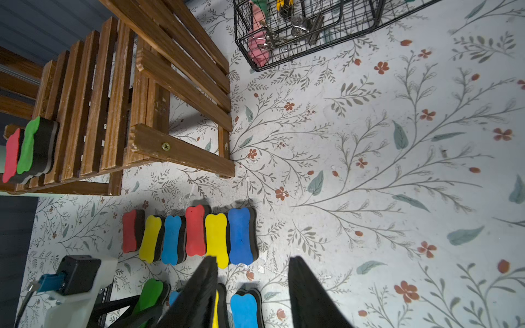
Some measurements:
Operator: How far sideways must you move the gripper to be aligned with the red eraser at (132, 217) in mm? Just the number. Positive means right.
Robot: -234
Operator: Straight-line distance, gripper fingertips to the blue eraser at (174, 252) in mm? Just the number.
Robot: 256
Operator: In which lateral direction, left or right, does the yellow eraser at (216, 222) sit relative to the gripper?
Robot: left
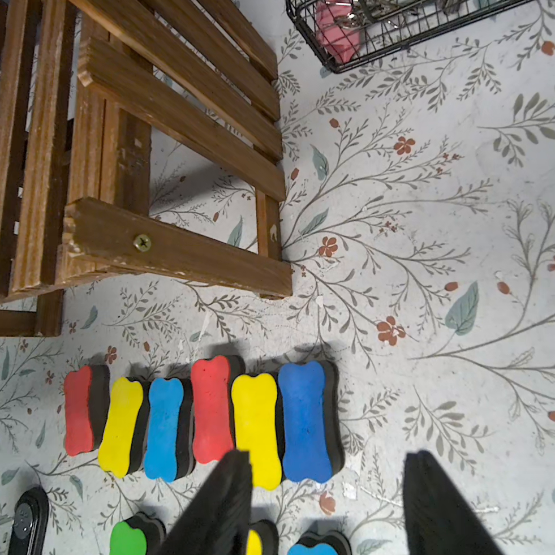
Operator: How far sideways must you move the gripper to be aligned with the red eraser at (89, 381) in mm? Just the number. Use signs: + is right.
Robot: -223
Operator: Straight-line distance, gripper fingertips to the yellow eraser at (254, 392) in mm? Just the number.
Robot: 194
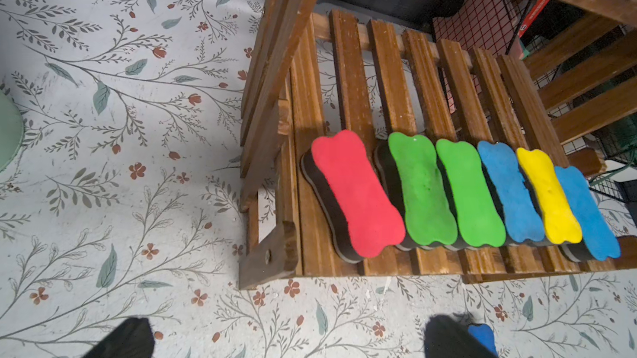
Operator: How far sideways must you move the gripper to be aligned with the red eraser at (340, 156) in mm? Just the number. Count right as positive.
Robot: +33
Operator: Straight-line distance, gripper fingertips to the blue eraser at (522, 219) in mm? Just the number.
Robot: 188
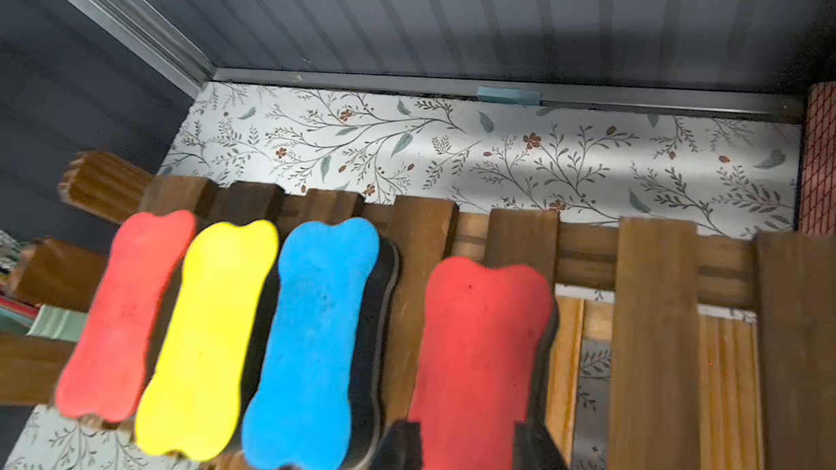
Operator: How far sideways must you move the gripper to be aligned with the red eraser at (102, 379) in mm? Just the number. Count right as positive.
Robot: -128
